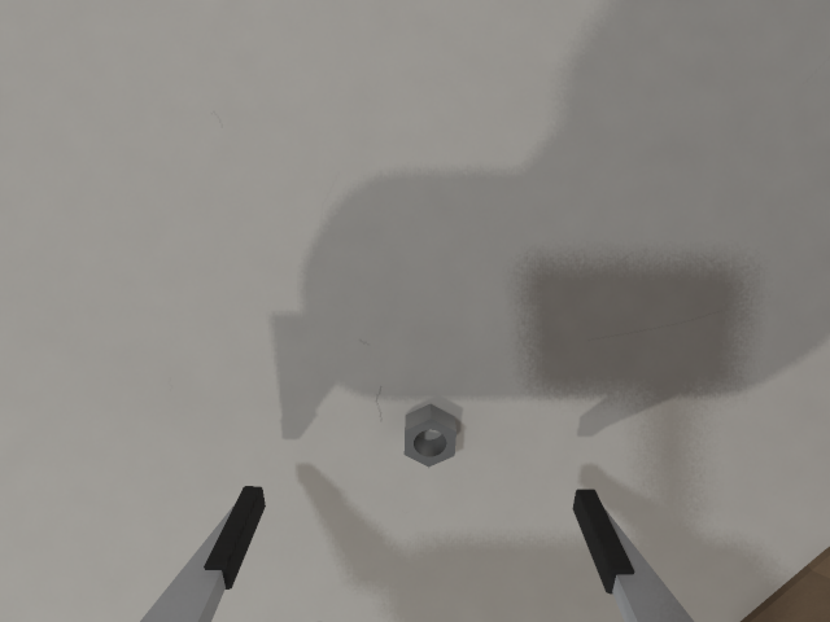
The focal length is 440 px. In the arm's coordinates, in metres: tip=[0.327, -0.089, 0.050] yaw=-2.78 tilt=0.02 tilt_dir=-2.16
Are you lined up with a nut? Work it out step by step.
Nut: pixel (429, 447)
Where the gripper would land: (417, 447)
Gap right in the image: about 0.004 m
Gap up in the image: about 0.004 m
Image right, in the arm's axes = (cos(yaw), sin(yaw)) = (cos(-2.78), sin(-2.78)) = (-0.935, -0.354)
Image up, in the arm's axes = (-sin(yaw), cos(yaw)) = (0.354, -0.935)
Move = gap right * image right + gap up * image up = 0.004 * (-0.935, -0.354) + 0.004 * (0.354, -0.935) = (-0.002, -0.005) m
Target = tip + move = (0.327, -0.089) + (-0.002, -0.005) = (0.325, -0.094) m
Distance to move = sqrt((-0.002)^2 + (-0.005)^2) = 0.005 m
Lined up (within 0.02 m)? 0.005 < 0.02, so yes
